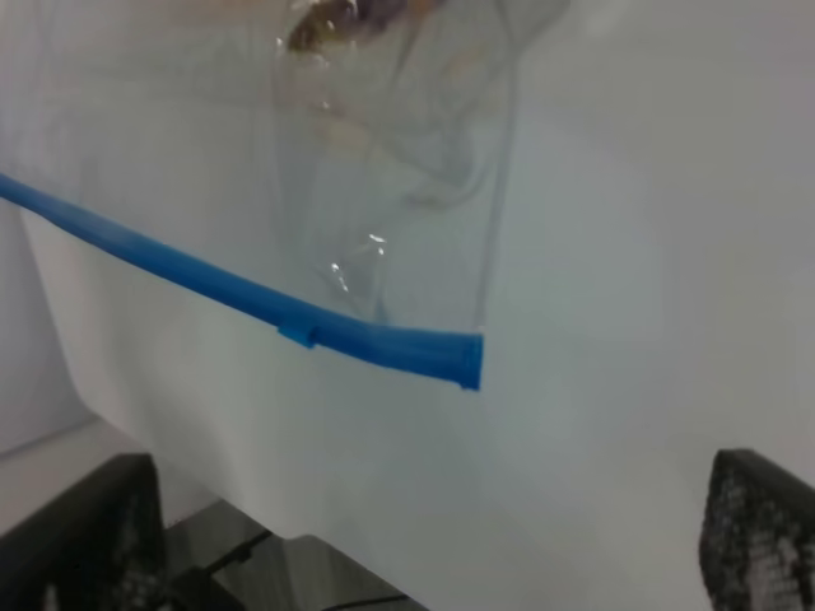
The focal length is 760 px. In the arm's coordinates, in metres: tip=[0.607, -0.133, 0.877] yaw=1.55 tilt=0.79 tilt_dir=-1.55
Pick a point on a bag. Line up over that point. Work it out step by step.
Bag: pixel (298, 159)
Spot straight below the gripper: (777, 280)
Offset right in the image ≈ -0.224 m
Offset up in the image ≈ -0.006 m (measured in the arm's xy plane; from this camera angle, the point appears above the landing spot)
Image right, in the arm's axes = (cos(yaw), sin(yaw)) = (cos(1.55), sin(1.55)) = (0.021, 1.000)
Image up, in the arm's axes = (-sin(yaw), cos(yaw)) = (-1.000, 0.021)
Move = offset right × image right + offset up × image up = -0.224 × (0.021, 1.000) + (-0.006) × (-1.000, 0.021) = (0.001, -0.224) m
New position = tip + move = (0.607, -0.133) + (0.001, -0.224) = (0.608, -0.357) m
Distance to move = √(0.001² + (-0.224)²) = 0.224 m
Lined up before moving (within 0.02 m)? 0.224 ≥ 0.02, so no
